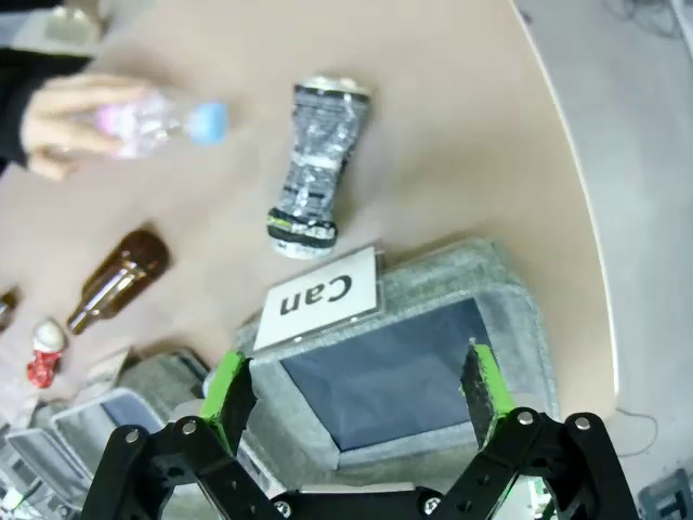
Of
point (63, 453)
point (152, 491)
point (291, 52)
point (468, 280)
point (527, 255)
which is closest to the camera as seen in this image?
point (152, 491)

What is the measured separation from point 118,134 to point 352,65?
19.2 cm

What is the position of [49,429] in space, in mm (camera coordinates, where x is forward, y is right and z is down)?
(478, -491, 268)

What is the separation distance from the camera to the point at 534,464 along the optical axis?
88 mm

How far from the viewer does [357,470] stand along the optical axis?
0.43 m

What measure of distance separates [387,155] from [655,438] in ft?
6.48

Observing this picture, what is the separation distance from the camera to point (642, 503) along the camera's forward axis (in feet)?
4.78

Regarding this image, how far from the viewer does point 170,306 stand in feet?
1.32

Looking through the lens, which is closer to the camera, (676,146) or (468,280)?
(468,280)

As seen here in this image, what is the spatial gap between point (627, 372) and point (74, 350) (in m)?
1.71

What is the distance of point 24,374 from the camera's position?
54.3 centimetres

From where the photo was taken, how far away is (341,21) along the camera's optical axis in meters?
0.27

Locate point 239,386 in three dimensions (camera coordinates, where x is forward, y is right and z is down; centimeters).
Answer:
(12.5, -3.6, 4.0)

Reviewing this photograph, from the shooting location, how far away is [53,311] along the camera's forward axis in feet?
1.48

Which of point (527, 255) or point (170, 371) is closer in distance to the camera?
point (527, 255)

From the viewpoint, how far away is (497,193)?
0.30m

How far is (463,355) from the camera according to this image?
1.169 feet

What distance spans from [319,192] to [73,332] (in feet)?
1.21

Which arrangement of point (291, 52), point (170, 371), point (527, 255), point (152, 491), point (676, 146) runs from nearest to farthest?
point (152, 491), point (291, 52), point (527, 255), point (170, 371), point (676, 146)

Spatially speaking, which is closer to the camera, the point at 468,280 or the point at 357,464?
the point at 468,280

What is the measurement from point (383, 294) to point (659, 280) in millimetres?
1346

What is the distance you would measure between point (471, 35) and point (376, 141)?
117 millimetres

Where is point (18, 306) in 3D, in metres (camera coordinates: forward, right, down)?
(0.469, -0.521, 0.061)
